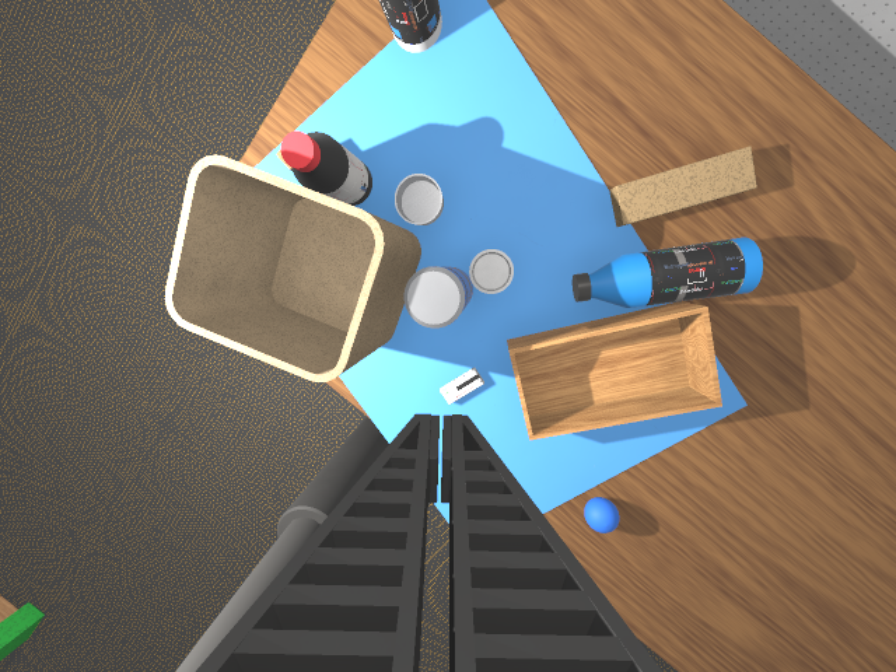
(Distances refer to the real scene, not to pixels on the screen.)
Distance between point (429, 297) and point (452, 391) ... 17.4 cm
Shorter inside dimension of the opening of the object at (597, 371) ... 9.4 cm
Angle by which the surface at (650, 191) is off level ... 0°
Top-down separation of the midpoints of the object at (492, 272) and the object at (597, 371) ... 16.7 cm
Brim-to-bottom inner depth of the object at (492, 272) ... 0.9 cm
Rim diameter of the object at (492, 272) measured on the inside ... 4.4 cm
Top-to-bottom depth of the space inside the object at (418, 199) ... 1.9 cm
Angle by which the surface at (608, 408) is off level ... 88°
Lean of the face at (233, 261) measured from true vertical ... 0°
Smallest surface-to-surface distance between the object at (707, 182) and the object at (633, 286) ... 3.0 cm
